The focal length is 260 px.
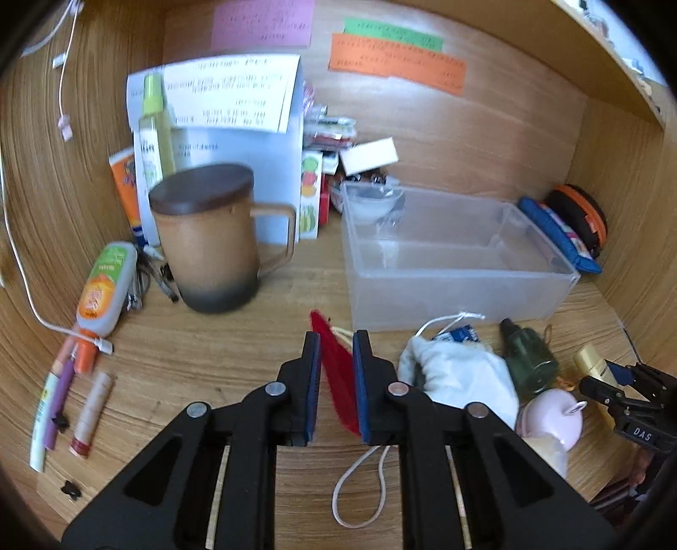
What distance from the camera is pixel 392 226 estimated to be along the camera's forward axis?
336 millimetres

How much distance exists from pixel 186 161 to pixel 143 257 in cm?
12.9

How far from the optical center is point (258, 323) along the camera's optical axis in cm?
22.0

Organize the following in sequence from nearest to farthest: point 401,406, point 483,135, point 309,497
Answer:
point 401,406, point 309,497, point 483,135

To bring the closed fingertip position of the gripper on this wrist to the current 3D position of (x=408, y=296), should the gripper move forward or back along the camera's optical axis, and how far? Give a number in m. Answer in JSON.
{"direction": "forward", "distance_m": 0.065}

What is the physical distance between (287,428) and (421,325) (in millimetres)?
187

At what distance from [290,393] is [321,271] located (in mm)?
210

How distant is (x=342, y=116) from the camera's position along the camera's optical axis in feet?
1.095

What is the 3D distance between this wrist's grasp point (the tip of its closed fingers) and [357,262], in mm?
67

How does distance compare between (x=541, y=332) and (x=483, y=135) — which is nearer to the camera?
(x=541, y=332)

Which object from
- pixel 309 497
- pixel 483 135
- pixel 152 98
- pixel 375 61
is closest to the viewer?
pixel 309 497

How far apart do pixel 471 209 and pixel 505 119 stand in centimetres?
21.1

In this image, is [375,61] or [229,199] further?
[375,61]

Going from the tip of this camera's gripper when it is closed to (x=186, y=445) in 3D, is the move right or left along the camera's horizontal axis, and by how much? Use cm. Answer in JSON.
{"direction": "left", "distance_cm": 4.0}

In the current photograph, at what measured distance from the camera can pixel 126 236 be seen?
0.813 ft

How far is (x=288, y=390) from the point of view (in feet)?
0.248

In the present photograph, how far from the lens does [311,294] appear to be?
25.4 cm

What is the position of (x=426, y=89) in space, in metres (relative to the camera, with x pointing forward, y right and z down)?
(0.304, 0.133, -0.279)

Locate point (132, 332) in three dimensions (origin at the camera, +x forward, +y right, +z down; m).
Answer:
(0.187, -0.197, 0.055)

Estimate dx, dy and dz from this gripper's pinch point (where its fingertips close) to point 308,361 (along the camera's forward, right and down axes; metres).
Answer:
(-0.038, -0.011, -0.002)

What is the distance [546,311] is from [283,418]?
12.42 inches

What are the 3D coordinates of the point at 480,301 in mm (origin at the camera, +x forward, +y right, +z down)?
(209, 127, 25)

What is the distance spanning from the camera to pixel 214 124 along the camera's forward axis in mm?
192

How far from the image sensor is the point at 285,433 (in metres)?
0.063

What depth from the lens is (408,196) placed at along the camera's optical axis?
0.304 meters

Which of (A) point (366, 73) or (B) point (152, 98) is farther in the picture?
(A) point (366, 73)

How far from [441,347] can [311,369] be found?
0.115 m
